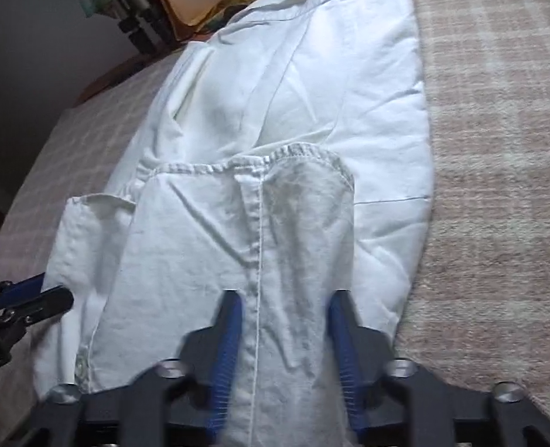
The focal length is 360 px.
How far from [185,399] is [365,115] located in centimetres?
17.4

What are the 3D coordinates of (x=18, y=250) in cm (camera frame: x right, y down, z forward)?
(-33.5, 3.9, 38.6)

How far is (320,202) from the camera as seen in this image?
0.468ft

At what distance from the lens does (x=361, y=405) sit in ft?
0.23

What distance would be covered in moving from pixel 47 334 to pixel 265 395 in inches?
7.96

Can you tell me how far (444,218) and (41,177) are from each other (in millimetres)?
548

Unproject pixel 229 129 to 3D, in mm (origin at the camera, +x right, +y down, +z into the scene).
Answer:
(-32, -67, 250)

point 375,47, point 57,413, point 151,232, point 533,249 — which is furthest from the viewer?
point 375,47

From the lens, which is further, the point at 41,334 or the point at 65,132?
the point at 65,132

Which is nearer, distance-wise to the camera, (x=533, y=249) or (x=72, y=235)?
(x=533, y=249)

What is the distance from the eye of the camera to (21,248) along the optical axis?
383mm

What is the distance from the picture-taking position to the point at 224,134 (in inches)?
9.92

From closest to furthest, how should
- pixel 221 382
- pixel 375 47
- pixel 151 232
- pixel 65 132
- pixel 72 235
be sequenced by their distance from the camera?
pixel 221 382
pixel 151 232
pixel 375 47
pixel 72 235
pixel 65 132

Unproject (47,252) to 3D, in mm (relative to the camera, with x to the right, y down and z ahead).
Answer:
(-243, 34, 331)

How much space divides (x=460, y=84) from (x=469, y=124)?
34 mm

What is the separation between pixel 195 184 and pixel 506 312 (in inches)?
6.13

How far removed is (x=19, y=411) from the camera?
237 mm

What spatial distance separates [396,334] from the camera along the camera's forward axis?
0.14 meters

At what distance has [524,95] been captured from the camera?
0.527 ft

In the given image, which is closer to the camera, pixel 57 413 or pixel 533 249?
pixel 57 413

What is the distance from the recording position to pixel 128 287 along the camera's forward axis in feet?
0.53

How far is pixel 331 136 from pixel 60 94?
2.468 ft

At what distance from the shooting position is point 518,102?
0.16 metres
